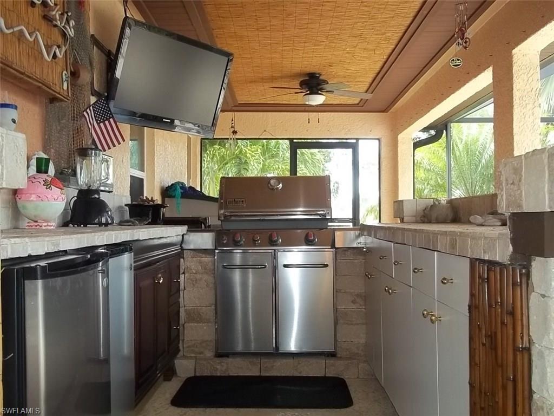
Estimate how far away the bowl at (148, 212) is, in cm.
365.0
